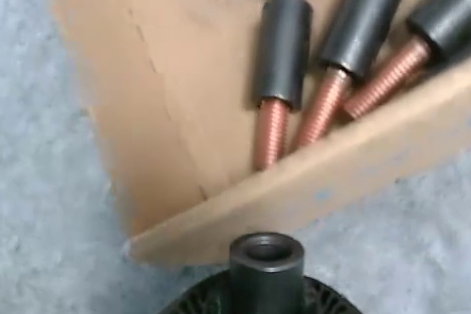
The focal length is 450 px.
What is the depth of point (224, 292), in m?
0.12
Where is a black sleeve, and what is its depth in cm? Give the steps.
Position in the image: (262, 302)
Edges: (231, 307), (308, 307)
Apparent size = 308 - 231 = 77 px
Actual size ≈ 2.0 cm
Distance from the camera = focal length · actual size / apparent size = 450 · 2.0 / 77 = 11.7 cm
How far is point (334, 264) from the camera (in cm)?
14.6
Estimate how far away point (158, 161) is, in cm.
14.8
